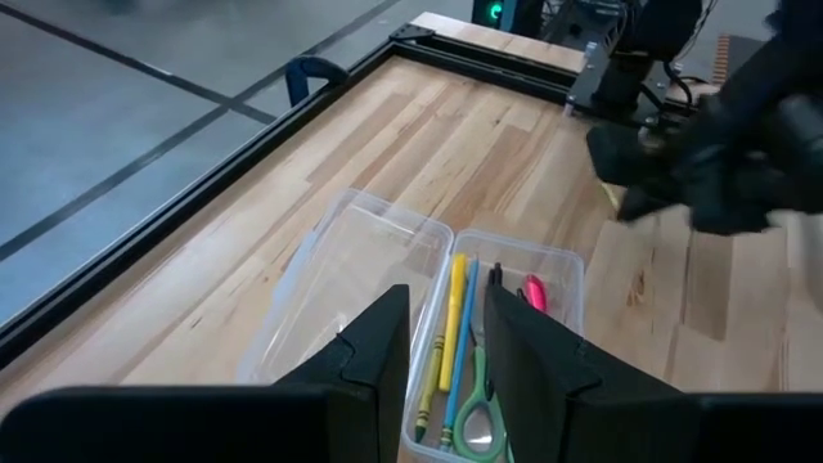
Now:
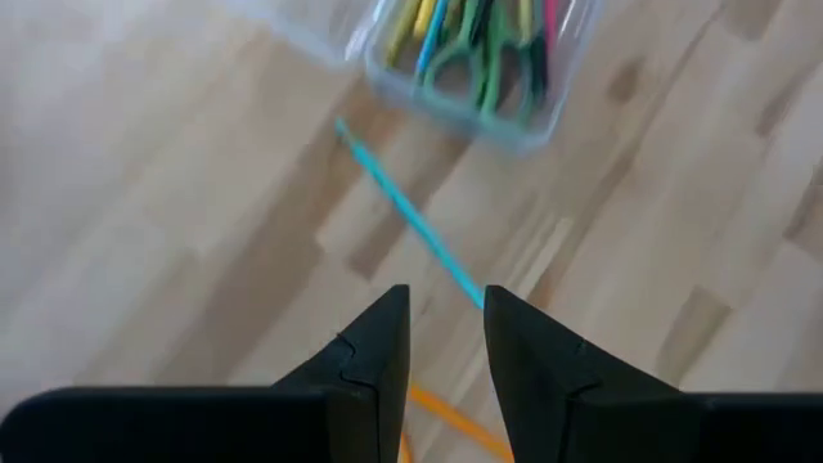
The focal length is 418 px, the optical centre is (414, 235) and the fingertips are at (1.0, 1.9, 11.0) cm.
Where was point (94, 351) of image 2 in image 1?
out of view
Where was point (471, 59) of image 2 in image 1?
[489, 406]
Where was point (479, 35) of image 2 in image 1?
[492, 387]
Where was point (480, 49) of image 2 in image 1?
[495, 398]
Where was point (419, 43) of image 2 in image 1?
[444, 396]
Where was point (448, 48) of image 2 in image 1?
[468, 401]
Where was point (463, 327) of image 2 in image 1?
out of view
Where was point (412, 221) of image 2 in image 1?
out of view
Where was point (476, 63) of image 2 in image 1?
[494, 409]
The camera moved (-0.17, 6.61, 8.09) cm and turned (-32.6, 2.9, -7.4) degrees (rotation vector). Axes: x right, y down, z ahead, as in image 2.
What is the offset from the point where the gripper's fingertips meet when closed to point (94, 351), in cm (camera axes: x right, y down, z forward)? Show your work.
In image 1: out of view, so can't triangulate
Depth ≈ 25.3 cm
Right of the camera ≈ -19.7 cm
Down from the camera ≈ 7.1 cm
From the fingertips = (right, down, depth) − fingertips = (-19.7, 7.1, 25.3) − (1.0, 1.9, 11.0) = (-20.7, 5.2, 14.3) cm
Would the fingertips close on that exact spot? no
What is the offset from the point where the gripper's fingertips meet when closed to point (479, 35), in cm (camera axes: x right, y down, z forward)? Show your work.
In image 1: (492, 387)
Lens distortion: small
Corrected for the turn = (492, 387) rotated by (32.6, -2.9, 7.4) degrees = (463, 149)
Disparity in y = 149 − 35 = 114 px
Pixels from centre = 149 − 235 = -86 px
Depth = (focal length × move down − pixels from centre × move ahead) / disparity = (418 × 6.61 − (-86) × 8.09) / 114 = (2762.98 − (-695.74)) / 114 = 3458.72 / 114 = 30.3 cm
Right of the camera ≈ 4.7 cm
Down from the camera ≈ -14.7 cm
From the fingertips = (right, down, depth) − fingertips = (4.7, -14.7, 30.3) − (1.0, 1.9, 11.0) = (3.7, -16.6, 19.3) cm
Would the fingertips close on that exact spot? no
